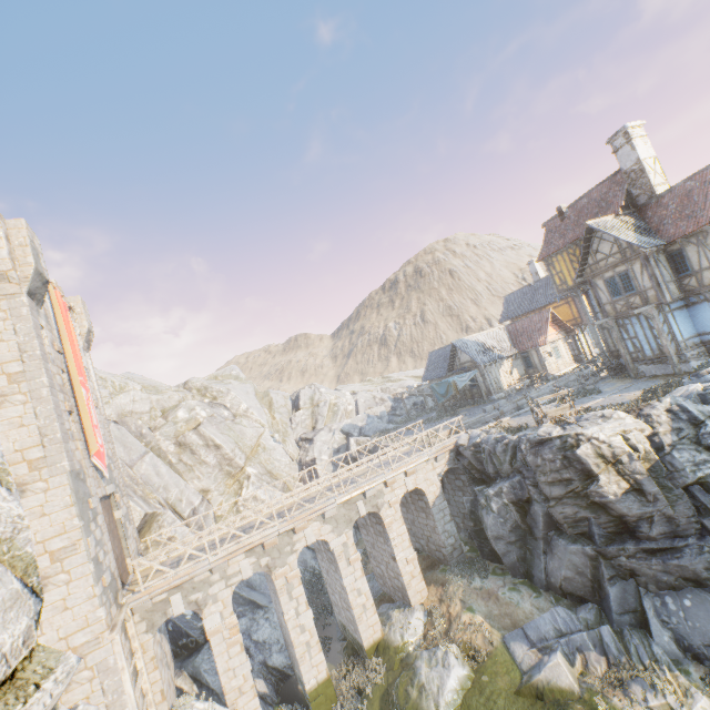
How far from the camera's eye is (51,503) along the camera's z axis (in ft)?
38.1

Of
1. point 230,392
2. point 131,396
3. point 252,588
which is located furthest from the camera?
point 230,392

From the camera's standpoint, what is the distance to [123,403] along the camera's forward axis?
28.5 m

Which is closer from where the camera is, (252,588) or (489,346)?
(252,588)

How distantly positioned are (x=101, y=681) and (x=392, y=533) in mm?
12499

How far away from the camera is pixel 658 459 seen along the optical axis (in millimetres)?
13492

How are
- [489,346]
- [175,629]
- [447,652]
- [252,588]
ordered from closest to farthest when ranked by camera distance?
1. [447,652]
2. [175,629]
3. [252,588]
4. [489,346]

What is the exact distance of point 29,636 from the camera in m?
5.48

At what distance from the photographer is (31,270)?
12867 millimetres

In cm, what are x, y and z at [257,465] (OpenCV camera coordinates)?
(-893, 1015, 3266)

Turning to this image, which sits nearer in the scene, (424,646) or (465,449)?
(424,646)

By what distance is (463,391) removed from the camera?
3603 centimetres

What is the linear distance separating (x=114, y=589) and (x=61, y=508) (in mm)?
4023

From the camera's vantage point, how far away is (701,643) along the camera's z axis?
11891mm

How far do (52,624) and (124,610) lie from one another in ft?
7.81

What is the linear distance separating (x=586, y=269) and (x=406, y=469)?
17636 millimetres

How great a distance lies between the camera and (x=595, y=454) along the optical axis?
565 inches

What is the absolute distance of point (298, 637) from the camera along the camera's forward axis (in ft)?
52.0

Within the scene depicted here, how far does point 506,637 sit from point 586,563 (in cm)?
453

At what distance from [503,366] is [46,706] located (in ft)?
114

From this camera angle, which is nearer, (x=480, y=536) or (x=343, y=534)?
(x=343, y=534)

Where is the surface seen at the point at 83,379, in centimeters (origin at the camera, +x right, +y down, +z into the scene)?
(-1251, 115, 1638)

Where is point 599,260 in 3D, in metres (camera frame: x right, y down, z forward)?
(15.34, -5.95, 22.27)
